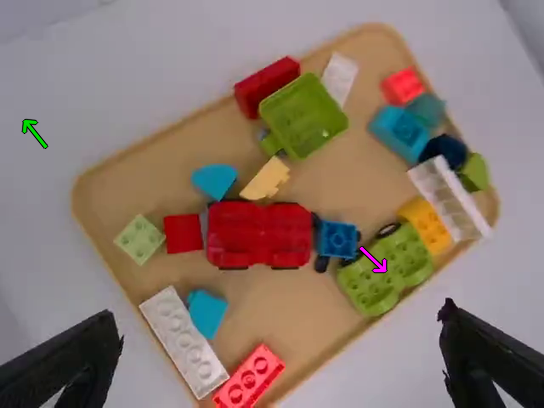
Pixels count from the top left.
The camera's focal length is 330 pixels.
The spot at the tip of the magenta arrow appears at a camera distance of 32.0 centimetres.
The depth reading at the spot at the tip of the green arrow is 29.6 centimetres.
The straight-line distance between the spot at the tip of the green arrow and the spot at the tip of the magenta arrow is 35.9 centimetres.
